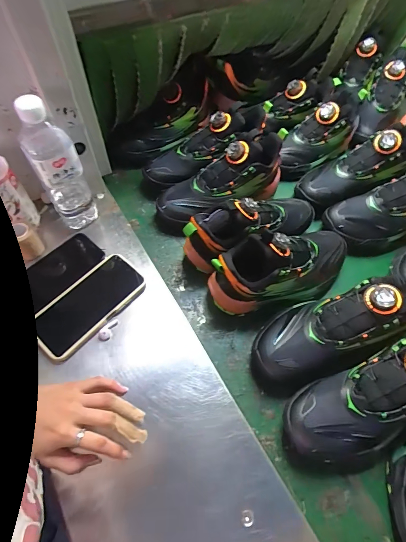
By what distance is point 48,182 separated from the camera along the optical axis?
0.446 m

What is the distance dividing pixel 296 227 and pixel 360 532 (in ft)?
1.408

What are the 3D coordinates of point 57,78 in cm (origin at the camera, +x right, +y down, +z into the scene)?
(-18.9, -25.0, 40.4)

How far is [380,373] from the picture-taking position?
391 millimetres

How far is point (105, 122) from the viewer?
0.569m

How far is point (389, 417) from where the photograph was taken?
37.6 cm

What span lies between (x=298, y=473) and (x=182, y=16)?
0.677 metres

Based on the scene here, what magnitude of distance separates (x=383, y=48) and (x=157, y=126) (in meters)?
0.614

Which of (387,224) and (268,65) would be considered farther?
(268,65)

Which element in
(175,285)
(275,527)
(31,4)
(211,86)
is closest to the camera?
(31,4)

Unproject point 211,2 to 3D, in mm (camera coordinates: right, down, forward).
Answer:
(13, -417, 484)

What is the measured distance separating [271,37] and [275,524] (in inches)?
31.47

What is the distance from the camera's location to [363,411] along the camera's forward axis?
15.01 inches

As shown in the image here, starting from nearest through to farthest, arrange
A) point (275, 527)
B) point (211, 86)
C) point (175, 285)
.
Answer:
1. point (275, 527)
2. point (175, 285)
3. point (211, 86)

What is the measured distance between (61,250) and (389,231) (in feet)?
2.015

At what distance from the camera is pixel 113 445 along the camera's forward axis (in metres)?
0.369

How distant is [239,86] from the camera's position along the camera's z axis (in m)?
0.668

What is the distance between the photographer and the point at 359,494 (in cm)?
40.3

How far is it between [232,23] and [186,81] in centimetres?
18.3

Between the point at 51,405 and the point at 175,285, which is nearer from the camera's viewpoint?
the point at 51,405

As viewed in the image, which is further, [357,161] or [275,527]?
[357,161]

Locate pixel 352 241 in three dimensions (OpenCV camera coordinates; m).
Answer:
(0.268, -0.052, 0.556)

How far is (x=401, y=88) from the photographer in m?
0.686
